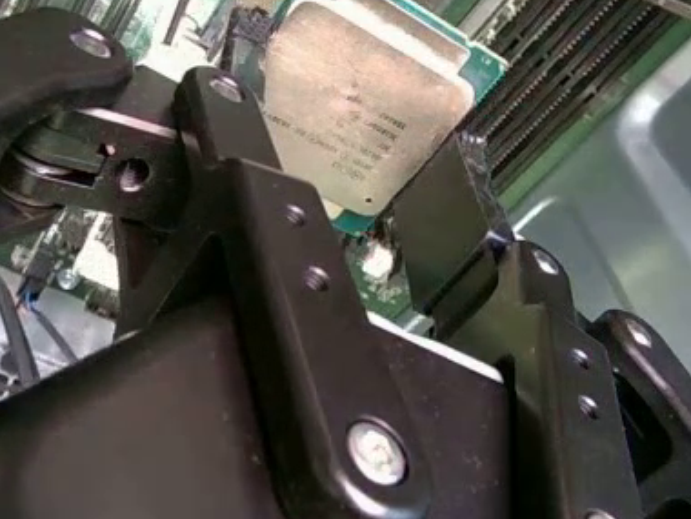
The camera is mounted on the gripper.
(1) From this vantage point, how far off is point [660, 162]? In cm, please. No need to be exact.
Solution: Approximately 21 cm
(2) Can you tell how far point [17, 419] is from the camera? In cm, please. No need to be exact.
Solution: Approximately 6 cm
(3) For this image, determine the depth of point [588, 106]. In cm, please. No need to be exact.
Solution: Approximately 22 cm
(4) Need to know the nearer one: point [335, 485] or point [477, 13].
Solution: Point [335, 485]
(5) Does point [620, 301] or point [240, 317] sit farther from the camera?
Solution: Point [620, 301]
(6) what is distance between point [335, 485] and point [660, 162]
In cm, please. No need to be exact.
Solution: Approximately 18 cm
